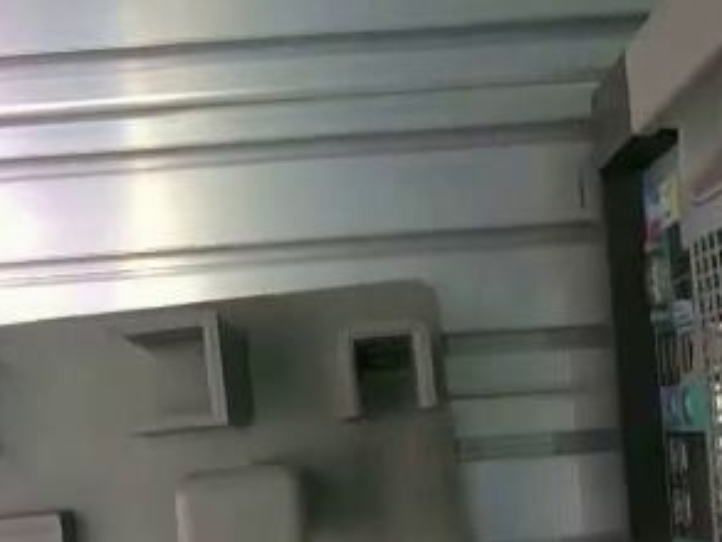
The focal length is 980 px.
Report the depth value at the spot at [48, 464]. [inches] A rough figure will do.
=> Approximately 14 in.
What's the distance from my viewpoint to the grey holder tray near [354, 538]? [inches] A rough figure will do.
=> 14 in.
the depth at the spot at [157, 189]? [inches] A rough figure will do.
=> I'd estimate 15 in.
What depth would a depth sensor at the camera report for the spot at [241, 186]? [inches] A rough figure will do.
=> The camera is 15 in from the spot at [241, 186].
Find the distance between the spot at [48, 464] and the grey holder tray near [354, 538]. [inches] A rough figure will do.
=> Roughly 5 in.
Looking at this photo, what's the depth of the spot at [218, 456]? [inches] A rough figure will do.
=> About 14 in.
